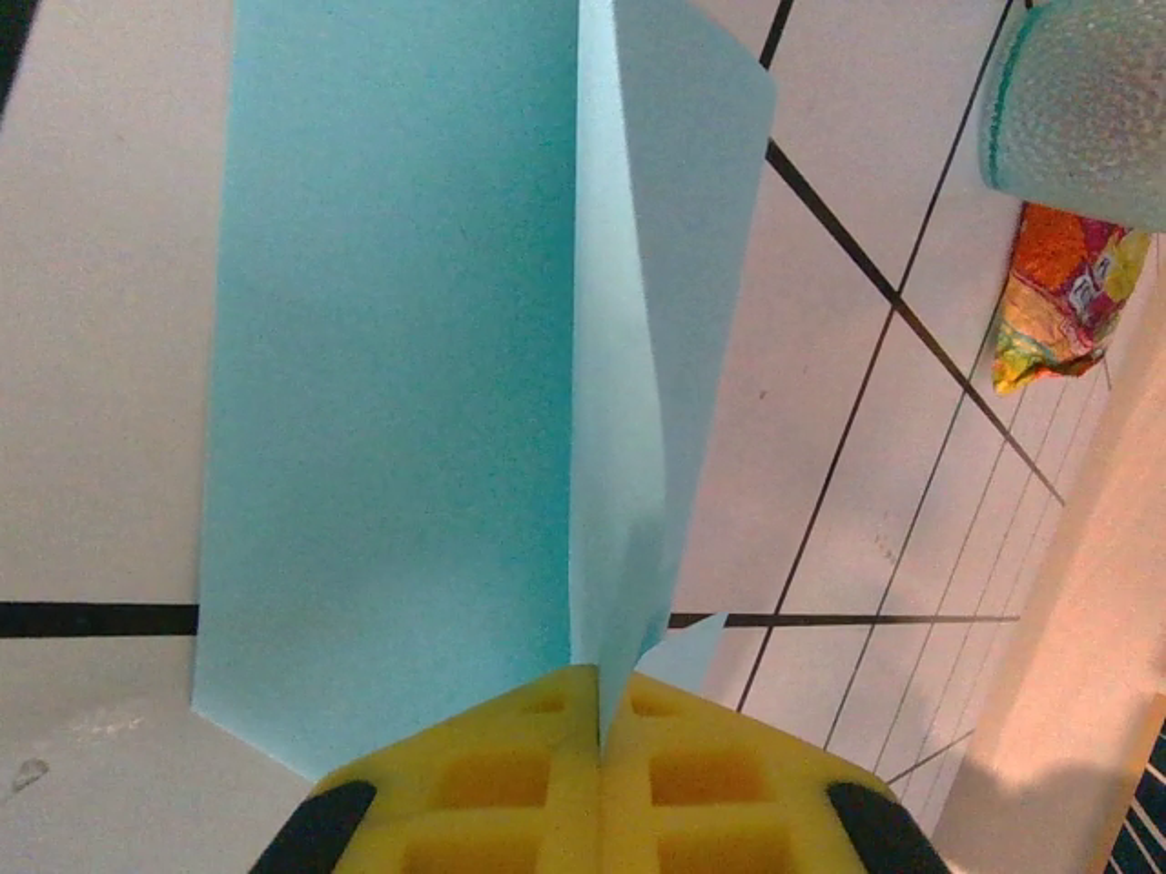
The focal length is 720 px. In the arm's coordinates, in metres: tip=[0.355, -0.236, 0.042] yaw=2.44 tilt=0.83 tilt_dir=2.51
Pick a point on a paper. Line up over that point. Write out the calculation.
Paper: at (467, 354)
Spot straight below the gripper: (441, 603)
Error right in the picture ≈ 0.008 m
Error up in the picture ≈ 0.039 m
Picture right, in the arm's axes = (cos(yaw), sin(yaw)) = (cos(2.44), sin(2.44)) = (-0.764, 0.645)
Picture up, in the arm's axes = (-sin(yaw), cos(yaw)) = (-0.645, -0.764)
Move = error right × picture right + error up × picture up = 0.008 × (-0.764, 0.645) + 0.039 × (-0.645, -0.764) = (-0.031, -0.025) m
New position = tip + move = (0.355, -0.236) + (-0.031, -0.025) = (0.324, -0.261) m
Length of the move = √((-0.031)² + (-0.025)²) = 0.040 m
Lined up before moving (within 0.02 m)? 0.040 ≥ 0.02, so no
